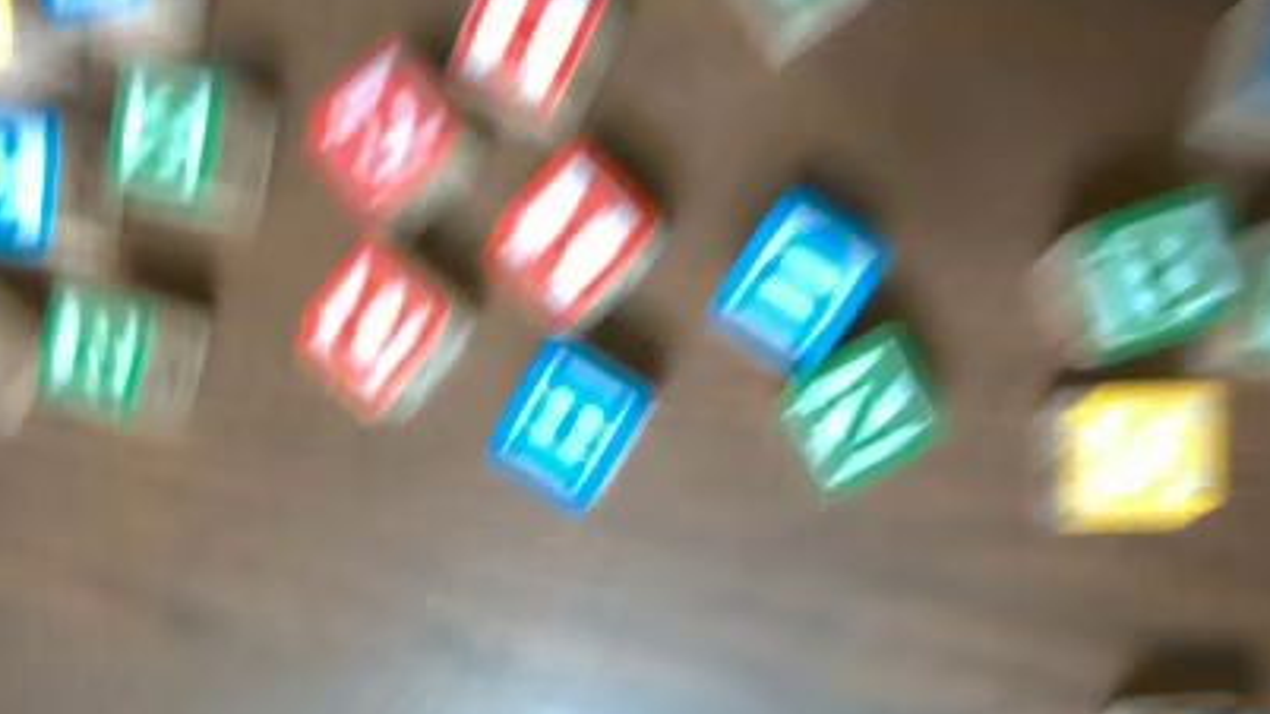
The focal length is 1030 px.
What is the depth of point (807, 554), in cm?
28.1
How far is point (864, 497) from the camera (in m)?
0.278
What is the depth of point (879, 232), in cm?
27.0
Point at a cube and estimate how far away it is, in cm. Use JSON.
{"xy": [576, 418], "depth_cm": 25.4}
